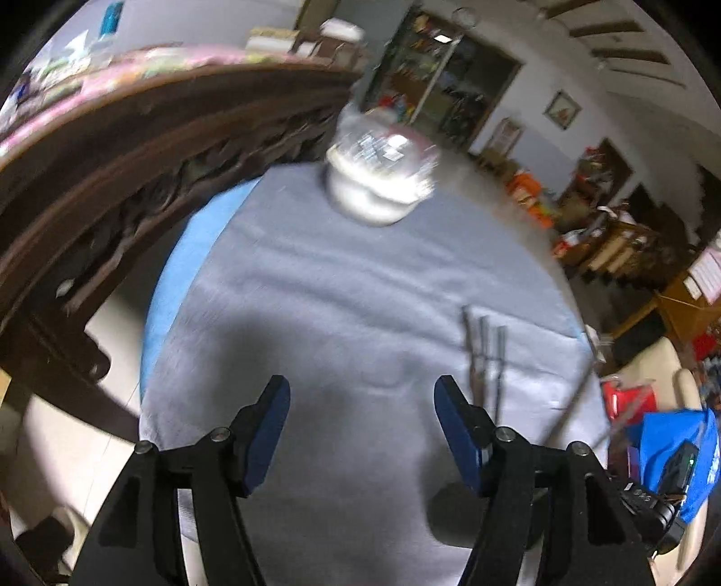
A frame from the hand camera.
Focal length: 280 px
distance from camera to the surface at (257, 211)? Approximately 360 mm.
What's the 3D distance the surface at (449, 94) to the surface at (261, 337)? Approximately 5213 mm.
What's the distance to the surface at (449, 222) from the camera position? Approximately 569 mm.
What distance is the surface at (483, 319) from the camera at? Approximately 414 mm.
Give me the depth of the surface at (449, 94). Approximately 3509 mm.
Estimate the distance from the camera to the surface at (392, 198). Approximately 376 mm.
